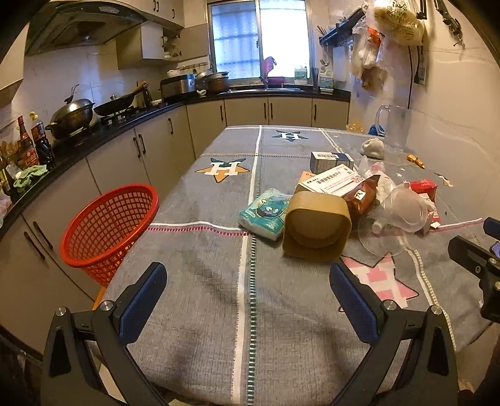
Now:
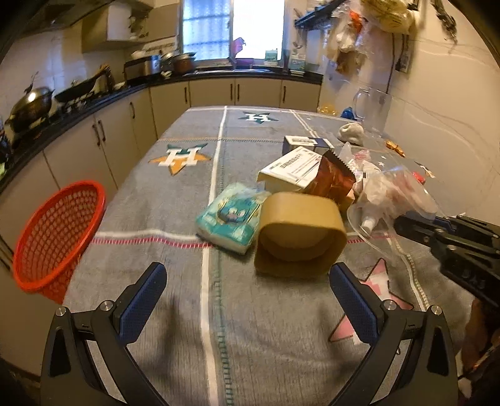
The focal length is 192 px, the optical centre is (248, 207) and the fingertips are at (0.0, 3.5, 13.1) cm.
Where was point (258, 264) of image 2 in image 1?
[285, 247]
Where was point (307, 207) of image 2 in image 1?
[322, 200]
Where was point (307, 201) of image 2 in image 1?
[323, 196]
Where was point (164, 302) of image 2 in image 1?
[209, 272]
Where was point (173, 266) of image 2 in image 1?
[218, 248]
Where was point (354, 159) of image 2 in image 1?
[371, 170]
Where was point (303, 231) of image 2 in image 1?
[320, 220]
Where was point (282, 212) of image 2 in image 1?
[302, 202]
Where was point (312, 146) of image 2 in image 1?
[334, 160]
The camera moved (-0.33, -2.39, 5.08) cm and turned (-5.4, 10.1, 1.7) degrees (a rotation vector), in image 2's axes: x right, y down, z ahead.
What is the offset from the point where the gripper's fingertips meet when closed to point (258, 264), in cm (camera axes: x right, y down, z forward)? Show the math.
Same point in image 1: (285, 247)
Lens distortion: small
With the camera's turn undone = (285, 247) rotated by (5.4, -10.1, -1.7) degrees = (251, 227)
Disparity in y = 227 - 264 = -37 px
Pixels from centre = 227 - 207 = 20 px
Depth = (focal length × move down - pixels from centre × move ahead) / disparity = (192 × (-2.39) - 20 × 5.08) / (-37) = (-458.88 - 101.6) / (-37) = -560.48 / (-37) = 15.1 cm
Right of the camera = (x - centre x) × depth / focal length = (258 - 248) × 15.1 / 192 = 0.8 cm
Down from the camera = (y - centre y) × depth / focal length = (264 - 207) × 15.1 / 192 = 4.5 cm
From the fingertips = (right, down, depth) - fingertips = (0.8, 4.5, 15.1) - (0.0, 3.5, 13.1) = (0.8, 1.0, 2.0) cm
Between the fingers? no
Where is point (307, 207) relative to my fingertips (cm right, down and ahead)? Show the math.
Same point in image 1: (322, 200)
Lens distortion: small
With the camera's turn undone = (322, 200) rotated by (5.4, -10.1, -1.7) degrees = (285, 181)
Disparity in y = 181 - 207 = -26 px
Pixels from centre = 181 - 207 = -26 px
Depth = (focal length × move down - pixels from centre × move ahead) / disparity = (192 × (-2.39) - (-26) × 5.08) / (-26) = (-458.88 - (-132.08)) / (-26) = -326.8 / (-26) = 12.6 cm
Right of the camera = (x - centre x) × depth / focal length = (307 - 248) × 12.6 / 192 = 3.9 cm
Down from the camera = (y - centre y) × depth / focal length = (207 - 207) × 12.6 / 192 = 0.0 cm
From the fingertips = (right, down, depth) - fingertips = (3.9, 0.0, 12.6) - (0.0, 3.5, 13.1) = (3.9, -3.5, -0.5) cm
Between the fingers? no
